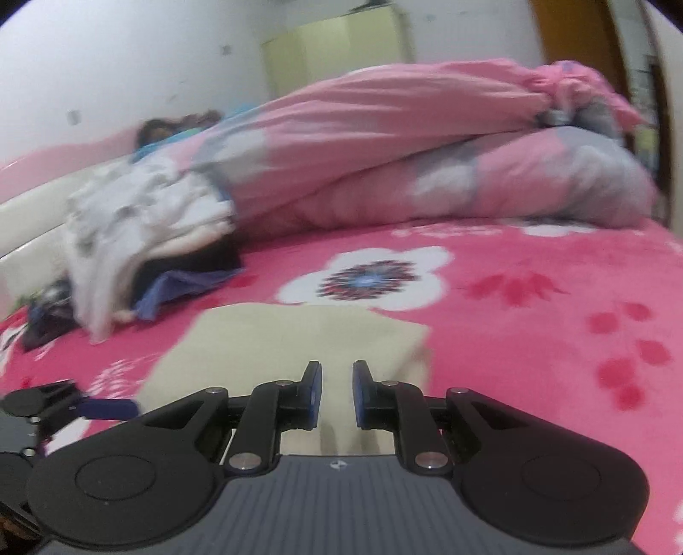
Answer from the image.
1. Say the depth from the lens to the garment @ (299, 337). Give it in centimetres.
24.3
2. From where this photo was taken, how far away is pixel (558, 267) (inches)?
15.0
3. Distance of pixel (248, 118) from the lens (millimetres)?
581
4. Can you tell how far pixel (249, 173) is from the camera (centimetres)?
59.0
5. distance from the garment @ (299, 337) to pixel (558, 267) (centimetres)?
38.3
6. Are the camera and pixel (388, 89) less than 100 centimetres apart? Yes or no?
yes
